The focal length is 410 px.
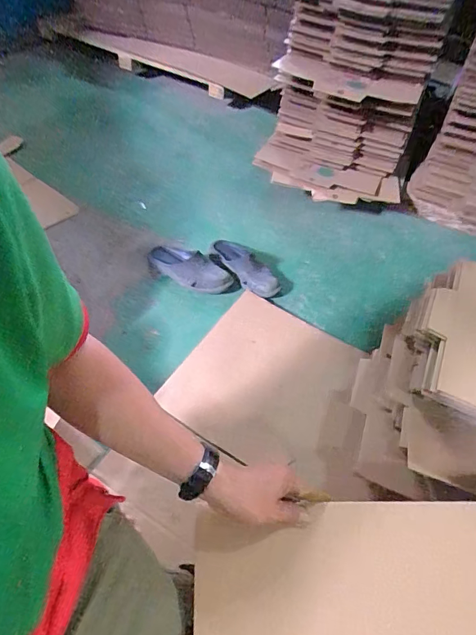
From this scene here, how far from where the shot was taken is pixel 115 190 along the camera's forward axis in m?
1.511

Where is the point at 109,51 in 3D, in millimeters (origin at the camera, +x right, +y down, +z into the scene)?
(-536, -1112, 1714)

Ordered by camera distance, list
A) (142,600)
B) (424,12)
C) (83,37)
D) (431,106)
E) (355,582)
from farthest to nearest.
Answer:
(83,37), (431,106), (424,12), (355,582), (142,600)

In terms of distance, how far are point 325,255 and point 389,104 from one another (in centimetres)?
44.2

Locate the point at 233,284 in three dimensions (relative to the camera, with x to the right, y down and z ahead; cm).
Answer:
(-1.1, -8.8, 110.1)

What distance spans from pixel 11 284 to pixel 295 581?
0.424 metres

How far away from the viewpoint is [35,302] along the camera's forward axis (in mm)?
242

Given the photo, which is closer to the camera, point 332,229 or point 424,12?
point 424,12

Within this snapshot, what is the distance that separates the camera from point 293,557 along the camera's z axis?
463mm

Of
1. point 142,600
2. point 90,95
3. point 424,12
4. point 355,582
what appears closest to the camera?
point 142,600

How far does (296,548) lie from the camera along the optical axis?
0.468 meters

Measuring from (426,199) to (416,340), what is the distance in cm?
78.0

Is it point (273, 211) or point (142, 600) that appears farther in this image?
point (273, 211)

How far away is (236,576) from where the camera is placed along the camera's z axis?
44.1 cm

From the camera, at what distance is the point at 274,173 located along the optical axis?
4.432 ft

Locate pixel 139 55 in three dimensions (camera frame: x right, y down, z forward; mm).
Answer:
(-403, -1074, 1680)

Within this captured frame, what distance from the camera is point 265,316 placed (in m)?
1.084

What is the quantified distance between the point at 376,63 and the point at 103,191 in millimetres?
995

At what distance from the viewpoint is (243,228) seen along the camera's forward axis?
1.363m

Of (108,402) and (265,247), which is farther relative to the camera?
(265,247)

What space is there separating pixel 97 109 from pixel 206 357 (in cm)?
113.0

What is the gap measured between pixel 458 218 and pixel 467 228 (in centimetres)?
5.8

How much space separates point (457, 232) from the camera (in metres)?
1.465
